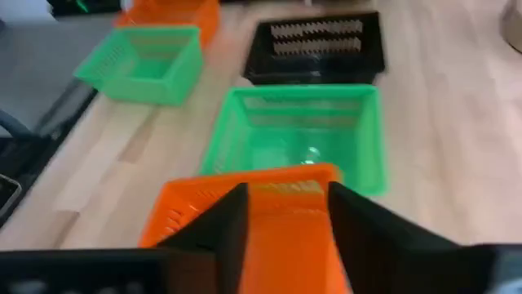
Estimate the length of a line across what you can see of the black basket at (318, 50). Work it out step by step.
True span ~ 15.5 cm
Opposite edges: (250, 49), (381, 48)
Span in the image = sqrt((381 - 250)**2 + (49 - 48)**2) = 131 px
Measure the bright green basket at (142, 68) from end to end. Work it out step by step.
True span ~ 16.4 cm
Opposite edges: (81, 65), (202, 65)
Span in the image = 202 - 81 = 121 px
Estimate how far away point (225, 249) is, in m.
0.064
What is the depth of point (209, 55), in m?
0.420
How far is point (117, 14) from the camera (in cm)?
58.0
